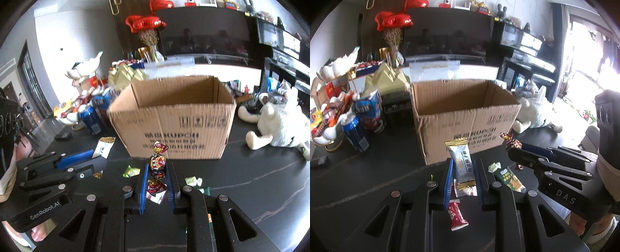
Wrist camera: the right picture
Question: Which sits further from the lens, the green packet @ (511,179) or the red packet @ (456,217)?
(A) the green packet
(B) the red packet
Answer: A

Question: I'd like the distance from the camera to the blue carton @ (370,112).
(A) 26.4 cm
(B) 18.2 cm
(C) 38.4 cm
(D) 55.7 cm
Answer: A

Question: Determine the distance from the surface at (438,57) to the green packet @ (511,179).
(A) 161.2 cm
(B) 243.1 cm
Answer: A

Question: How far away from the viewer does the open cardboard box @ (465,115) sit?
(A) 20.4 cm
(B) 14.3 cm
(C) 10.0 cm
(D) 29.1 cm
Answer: A

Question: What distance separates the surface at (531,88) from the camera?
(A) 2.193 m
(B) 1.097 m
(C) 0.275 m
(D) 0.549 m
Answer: D

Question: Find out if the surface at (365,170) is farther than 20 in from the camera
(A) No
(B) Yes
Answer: A

